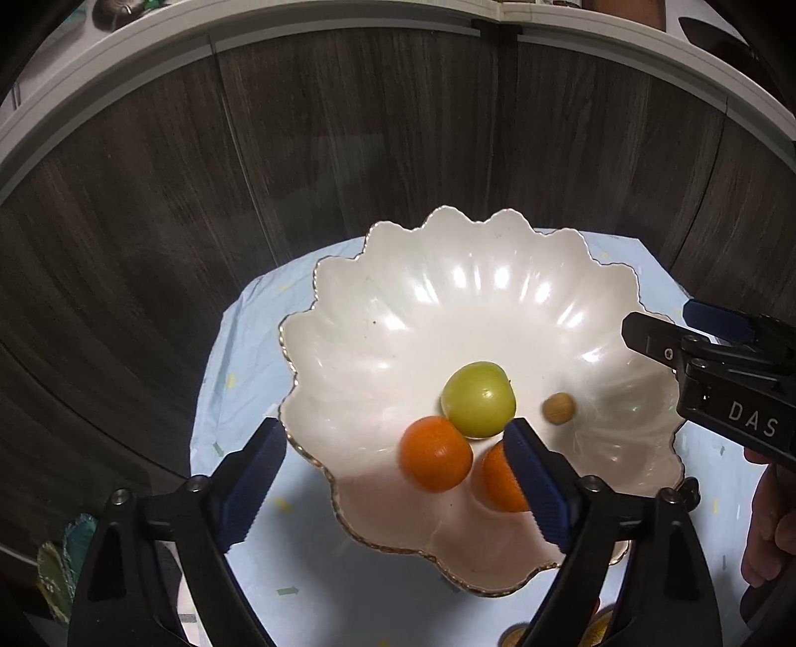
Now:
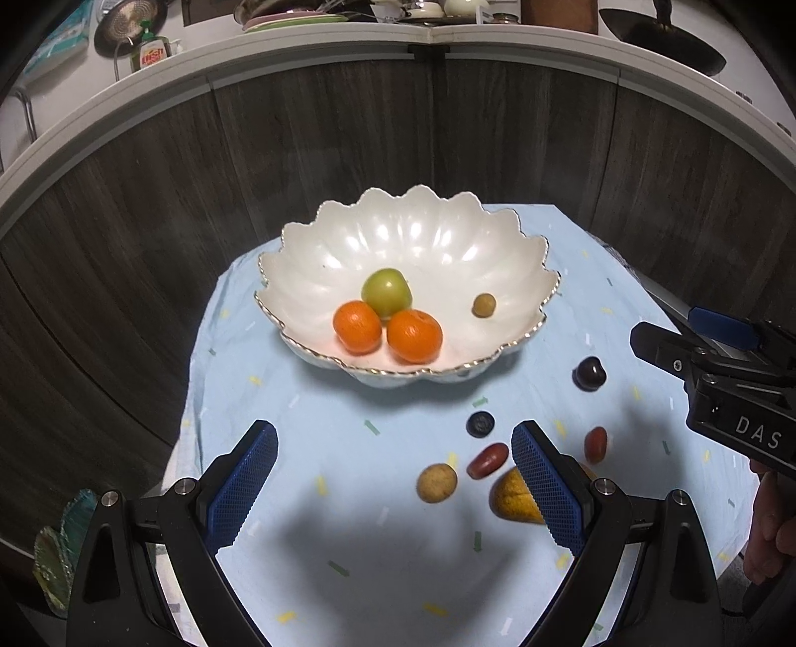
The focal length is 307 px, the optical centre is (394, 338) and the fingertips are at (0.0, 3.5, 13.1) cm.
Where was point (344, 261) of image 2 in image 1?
[403, 315]
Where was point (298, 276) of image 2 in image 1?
[339, 345]
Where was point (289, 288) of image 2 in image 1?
[327, 370]
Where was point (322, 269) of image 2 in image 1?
[372, 326]
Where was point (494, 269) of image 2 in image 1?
[599, 346]
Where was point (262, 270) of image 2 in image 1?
[286, 350]
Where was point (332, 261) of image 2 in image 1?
[385, 314]
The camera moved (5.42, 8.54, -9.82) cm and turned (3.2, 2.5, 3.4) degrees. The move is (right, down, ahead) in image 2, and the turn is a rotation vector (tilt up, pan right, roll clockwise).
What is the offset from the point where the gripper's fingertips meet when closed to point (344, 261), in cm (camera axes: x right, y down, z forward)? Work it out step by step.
Same point in image 1: (403, 315)
Lens distortion: small
With the camera's turn undone = (403, 315) rotated by (-3.2, -2.5, -3.4) degrees = (389, 332)
Disparity in y = 332 - 261 = 71 px
Pixels from centre = 332 - 338 = -6 px
Depth = (focal length × move down - pixels from centre × move ahead) / disparity = (307 × 8.54 - (-6) × (-9.82)) / 71 = (2621.78 - 58.92) / 71 = 2562.86 / 71 = 36.1 cm
Right of the camera ≈ -6.1 cm
Down from the camera ≈ -9.4 cm
From the fingertips = (right, down, depth) - fingertips = (-6.1, -9.4, 36.1) - (0.0, 3.5, 13.1) = (-6.1, -12.9, 23.0) cm
Would the fingertips close on that exact spot? no
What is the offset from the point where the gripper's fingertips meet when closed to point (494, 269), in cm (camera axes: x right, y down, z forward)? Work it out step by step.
Same point in image 1: (599, 346)
Lens distortion: too large to triangulate
Estimated depth ≈ 32.3 cm
Right of the camera ≈ 11.1 cm
Down from the camera ≈ -7.6 cm
From the fingertips = (right, down, depth) - fingertips = (11.1, -7.6, 32.3) - (0.0, 3.5, 13.1) = (11.1, -11.1, 19.2) cm
Would the fingertips close on that exact spot? no
